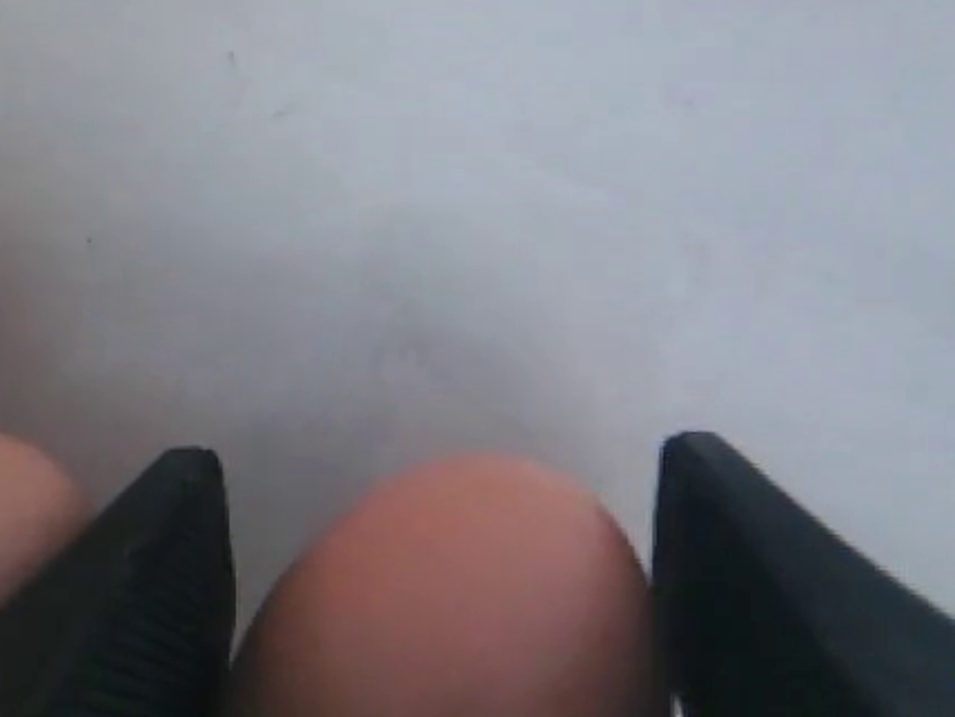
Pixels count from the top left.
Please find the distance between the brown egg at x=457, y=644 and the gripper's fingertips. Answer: ~2.6cm
